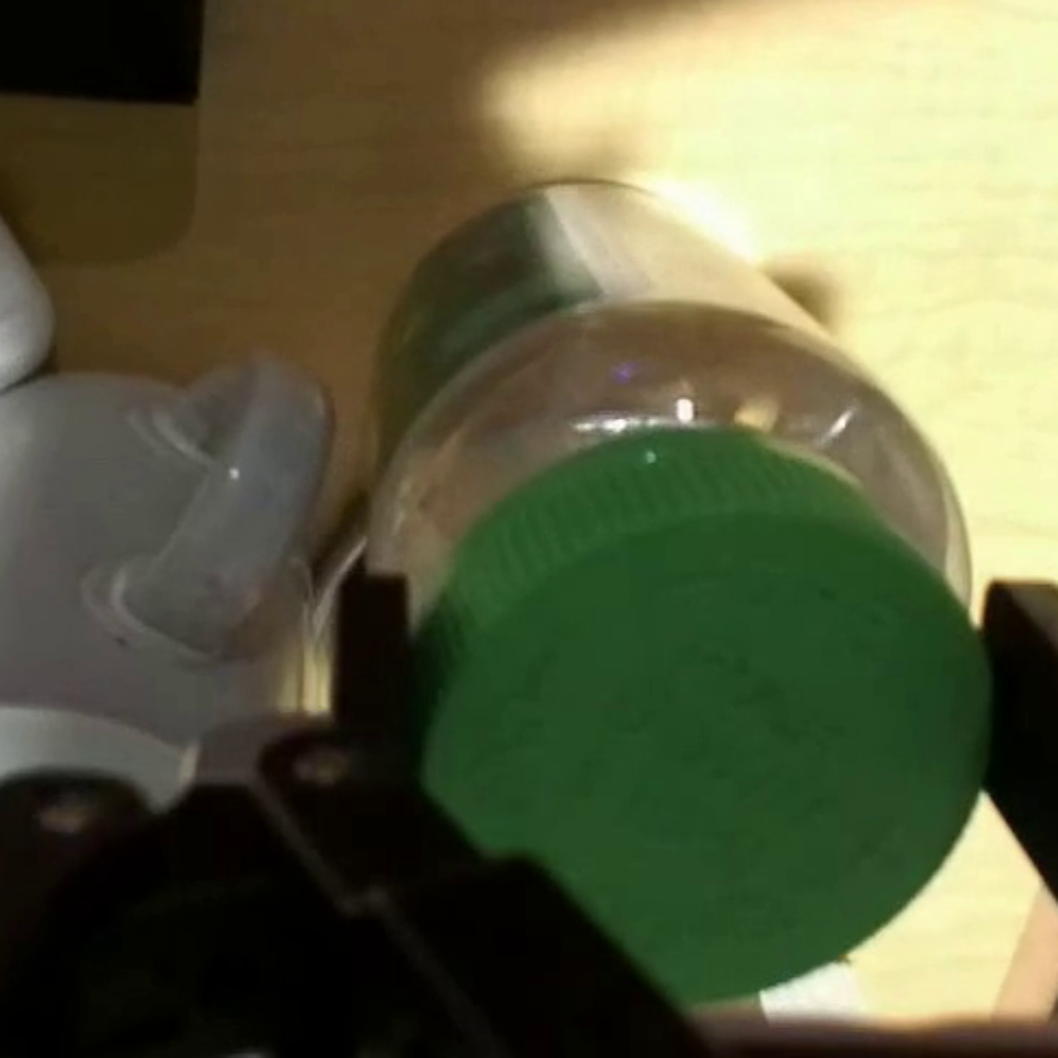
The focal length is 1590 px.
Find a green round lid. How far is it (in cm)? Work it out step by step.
Position in the image: (700, 655)
Edge pixels: (480, 520), (933, 872)
Span in the image = sqrt((933 - 480)**2 + (872 - 520)**2) = 574 px
True span ~ 5.7 cm
Distance from the camera = focal length * true span / span in the image = 1590 * 5.7 / 574 = 15.8 cm
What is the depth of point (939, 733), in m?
0.153
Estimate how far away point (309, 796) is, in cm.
11.9
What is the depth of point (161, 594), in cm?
23.3
